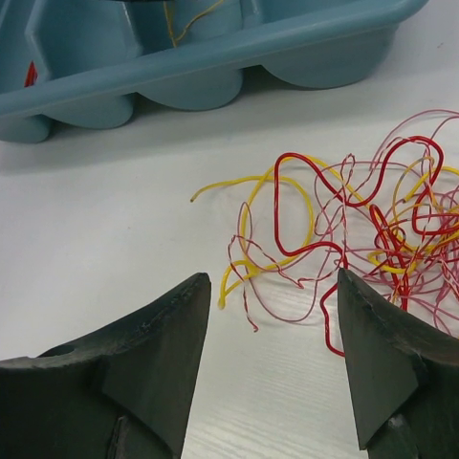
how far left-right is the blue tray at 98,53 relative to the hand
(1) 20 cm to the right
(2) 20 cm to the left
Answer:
(2) 20 cm to the left
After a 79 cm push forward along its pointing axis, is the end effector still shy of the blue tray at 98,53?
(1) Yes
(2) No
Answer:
(2) No
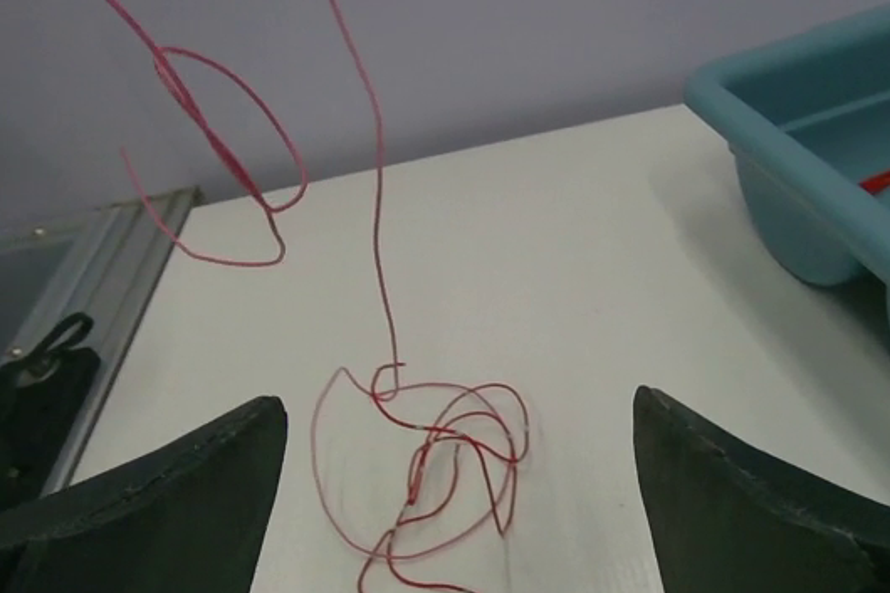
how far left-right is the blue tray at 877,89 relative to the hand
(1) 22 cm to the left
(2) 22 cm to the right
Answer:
(2) 22 cm to the right
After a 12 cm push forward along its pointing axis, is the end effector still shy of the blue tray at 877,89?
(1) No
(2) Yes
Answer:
(2) Yes
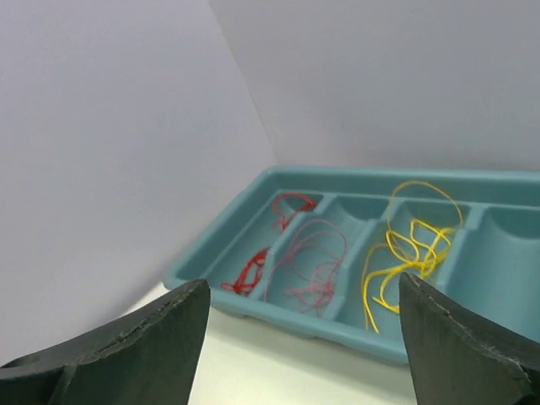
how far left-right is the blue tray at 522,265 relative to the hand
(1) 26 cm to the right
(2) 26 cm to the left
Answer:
(1) 26 cm to the right
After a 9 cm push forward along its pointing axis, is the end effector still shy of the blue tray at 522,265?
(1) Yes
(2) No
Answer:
(1) Yes
